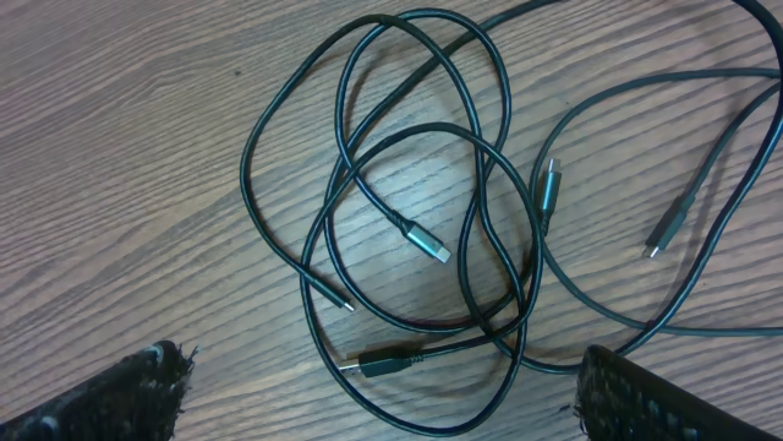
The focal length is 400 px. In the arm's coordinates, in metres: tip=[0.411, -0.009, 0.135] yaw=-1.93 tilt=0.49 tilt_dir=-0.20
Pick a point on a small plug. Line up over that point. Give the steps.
Small plug: pixel (675, 214)
Where the gripper would land: (409, 289)
Gap right in the image ≈ 0.147 m
Gap up in the image ≈ 0.043 m
Image right, in the arm's axes = (cos(yaw), sin(yaw)) = (cos(-1.93), sin(-1.93)) = (-0.352, -0.936)
Image up, in the arm's axes = (-sin(yaw), cos(yaw)) = (0.936, -0.352)
Move = gap right * image right + gap up * image up = 0.147 * (-0.352, -0.936) + 0.043 * (0.936, -0.352) = (-0.011, -0.153) m
Goal = tip + move = (0.411, -0.009) + (-0.011, -0.153) = (0.400, -0.162) m
Distance to move = sqrt((-0.011)^2 + (-0.153)^2) = 0.153 m
Lined up before moving (within 0.02 m)? 0.153 >= 0.02, so no
